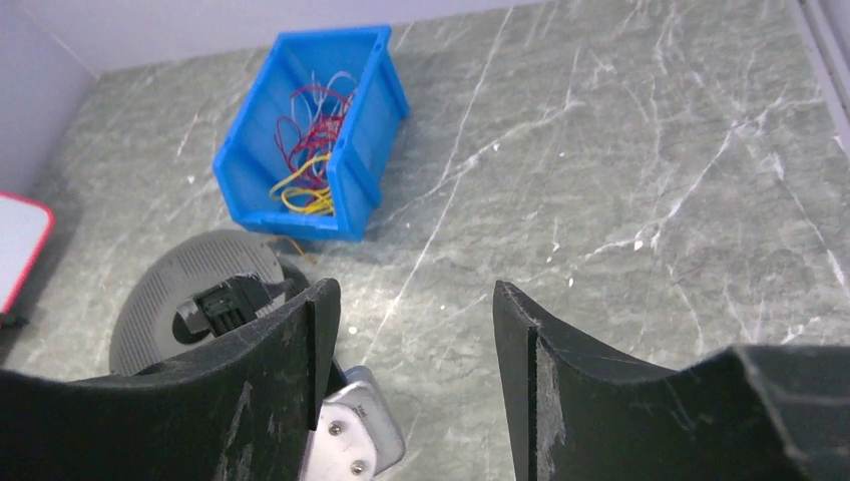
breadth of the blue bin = 17.5 centimeters
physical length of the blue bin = 25.0 centimeters
